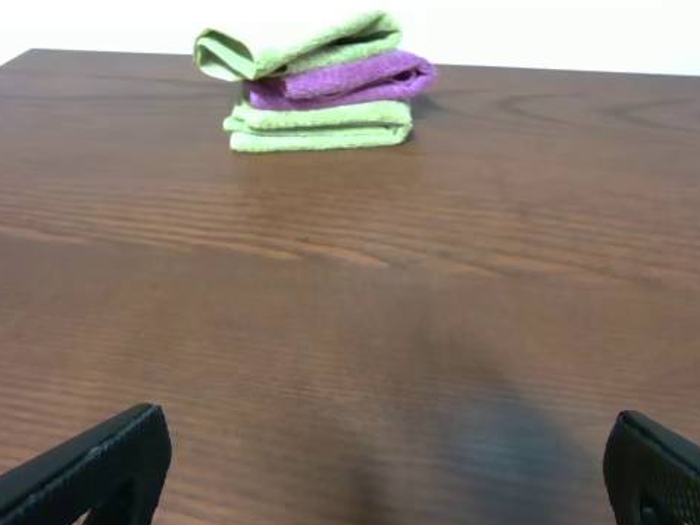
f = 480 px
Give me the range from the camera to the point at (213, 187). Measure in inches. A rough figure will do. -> It's about 16 in away.
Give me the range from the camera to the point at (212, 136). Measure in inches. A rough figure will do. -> It's about 18 in away.
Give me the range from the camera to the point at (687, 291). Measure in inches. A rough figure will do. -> It's about 11 in away.
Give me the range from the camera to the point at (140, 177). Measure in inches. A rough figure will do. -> It's about 16 in away.
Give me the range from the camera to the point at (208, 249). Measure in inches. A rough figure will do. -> It's about 14 in away.
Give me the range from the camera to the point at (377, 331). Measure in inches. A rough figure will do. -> It's about 11 in away.
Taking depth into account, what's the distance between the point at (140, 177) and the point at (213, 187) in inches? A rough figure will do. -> ~3 in
